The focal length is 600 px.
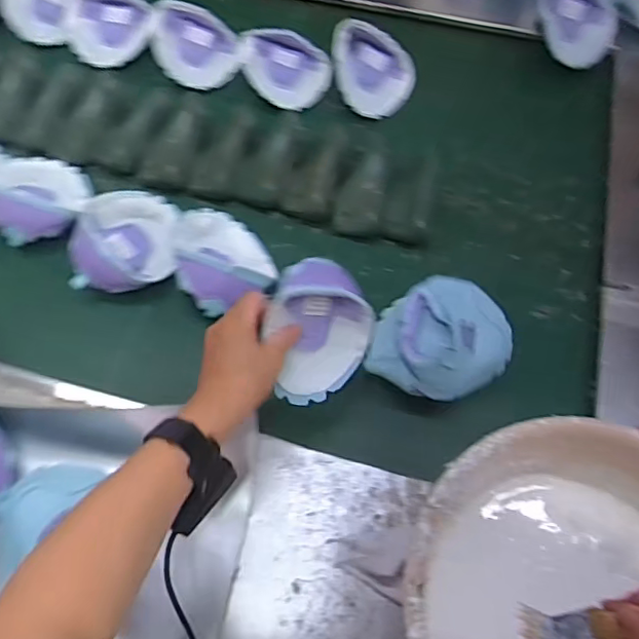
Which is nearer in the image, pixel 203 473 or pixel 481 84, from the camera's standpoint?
pixel 203 473

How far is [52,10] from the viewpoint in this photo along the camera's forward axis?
39.22 inches

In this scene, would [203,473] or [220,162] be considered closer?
[203,473]

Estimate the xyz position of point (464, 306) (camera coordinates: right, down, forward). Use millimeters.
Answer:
(162, -14, 662)

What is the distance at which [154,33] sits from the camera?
96.3 cm

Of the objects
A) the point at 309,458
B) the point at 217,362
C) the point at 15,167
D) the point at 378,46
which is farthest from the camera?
the point at 378,46

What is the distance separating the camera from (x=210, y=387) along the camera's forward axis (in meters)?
0.498

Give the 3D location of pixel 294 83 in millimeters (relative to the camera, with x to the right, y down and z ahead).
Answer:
(-40, -376, 951)

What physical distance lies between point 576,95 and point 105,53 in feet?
2.505

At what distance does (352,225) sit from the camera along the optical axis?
808mm

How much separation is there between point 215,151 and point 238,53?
0.730 ft

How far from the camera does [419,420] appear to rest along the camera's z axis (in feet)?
2.751

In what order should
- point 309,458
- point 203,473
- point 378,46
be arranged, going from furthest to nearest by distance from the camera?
point 378,46, point 309,458, point 203,473

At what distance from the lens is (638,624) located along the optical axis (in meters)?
0.370

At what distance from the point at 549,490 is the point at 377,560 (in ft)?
0.600

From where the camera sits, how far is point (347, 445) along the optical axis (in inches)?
36.33

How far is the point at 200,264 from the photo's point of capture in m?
0.719

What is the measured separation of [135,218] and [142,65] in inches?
13.11

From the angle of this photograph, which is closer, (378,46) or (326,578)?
(326,578)

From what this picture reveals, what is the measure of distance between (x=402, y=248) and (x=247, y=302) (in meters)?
0.312

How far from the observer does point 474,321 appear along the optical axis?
26.04 inches

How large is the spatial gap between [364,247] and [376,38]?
35.2cm

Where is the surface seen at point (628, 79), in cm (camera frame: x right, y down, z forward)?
(60.2, -46.8, 116.1)
